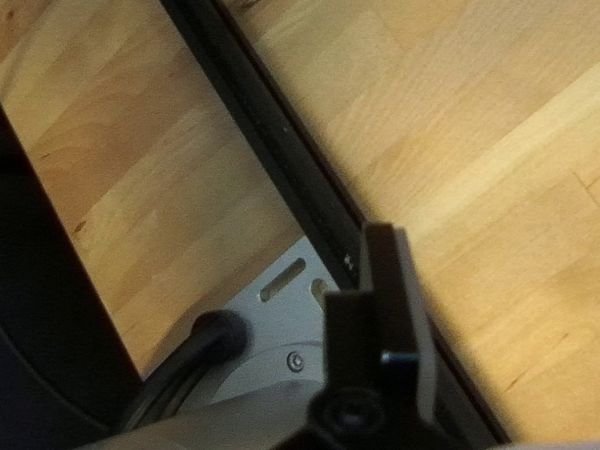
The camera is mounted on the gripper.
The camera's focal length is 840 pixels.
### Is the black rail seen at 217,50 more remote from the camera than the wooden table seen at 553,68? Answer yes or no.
yes

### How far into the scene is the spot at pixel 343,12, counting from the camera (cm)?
37.7 cm

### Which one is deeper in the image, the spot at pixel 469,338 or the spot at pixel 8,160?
the spot at pixel 8,160

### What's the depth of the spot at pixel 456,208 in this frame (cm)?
35.3 cm

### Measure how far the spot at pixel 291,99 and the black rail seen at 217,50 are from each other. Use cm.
4.1 cm

